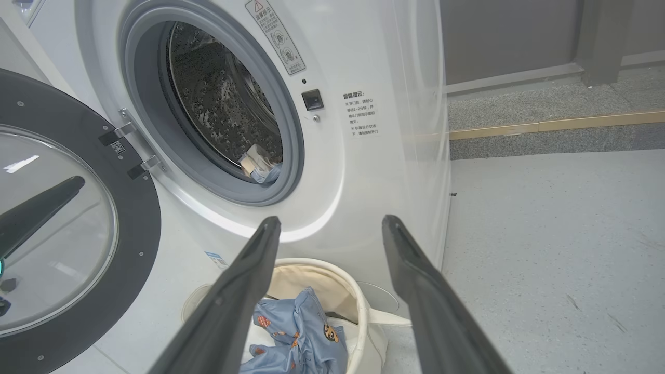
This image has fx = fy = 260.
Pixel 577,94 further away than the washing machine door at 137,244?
Yep.
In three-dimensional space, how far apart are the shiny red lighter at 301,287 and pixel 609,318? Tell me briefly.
I don't see the shiny red lighter anywhere in the frame.
